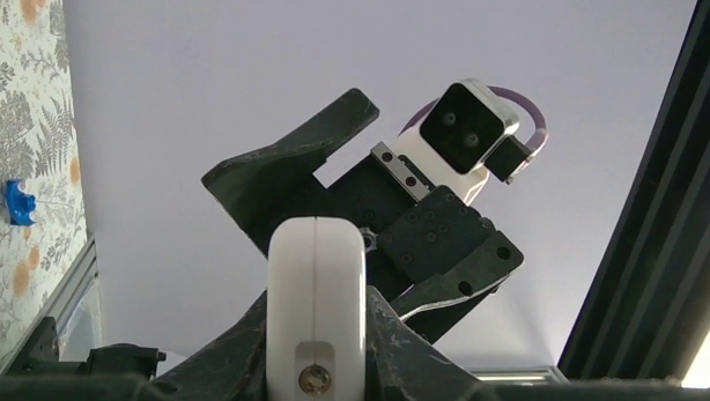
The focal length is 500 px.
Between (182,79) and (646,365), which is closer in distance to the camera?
(182,79)

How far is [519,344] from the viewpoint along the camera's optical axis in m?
1.044

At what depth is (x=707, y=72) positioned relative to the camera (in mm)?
2095

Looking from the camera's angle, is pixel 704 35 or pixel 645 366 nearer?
pixel 704 35

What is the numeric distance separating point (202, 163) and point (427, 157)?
1.862 ft

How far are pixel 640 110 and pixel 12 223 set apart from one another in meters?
0.933

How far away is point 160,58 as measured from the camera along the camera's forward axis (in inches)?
28.33

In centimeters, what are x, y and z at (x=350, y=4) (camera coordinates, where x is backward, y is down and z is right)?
(-74.0, -28.5, -0.7)

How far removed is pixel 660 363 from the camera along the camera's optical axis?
2.285 metres

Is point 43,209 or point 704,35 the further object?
point 704,35

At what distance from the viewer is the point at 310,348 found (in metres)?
0.078

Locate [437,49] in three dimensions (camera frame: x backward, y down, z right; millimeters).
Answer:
(-781, -231, 125)

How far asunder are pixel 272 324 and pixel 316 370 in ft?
0.034

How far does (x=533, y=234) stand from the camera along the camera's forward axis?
93.2 cm

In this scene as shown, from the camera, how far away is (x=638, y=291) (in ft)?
7.945

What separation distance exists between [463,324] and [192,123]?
63.8cm

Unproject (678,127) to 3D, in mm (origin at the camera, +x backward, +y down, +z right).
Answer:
(-2255, -317, 1419)

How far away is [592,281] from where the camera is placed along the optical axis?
3.285 ft

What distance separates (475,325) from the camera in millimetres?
1003

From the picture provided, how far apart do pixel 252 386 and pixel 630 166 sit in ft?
3.196

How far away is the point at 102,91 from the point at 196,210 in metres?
0.227

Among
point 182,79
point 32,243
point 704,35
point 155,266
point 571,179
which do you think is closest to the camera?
point 32,243

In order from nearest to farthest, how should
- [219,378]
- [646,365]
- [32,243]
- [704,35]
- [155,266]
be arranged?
[219,378], [32,243], [155,266], [704,35], [646,365]
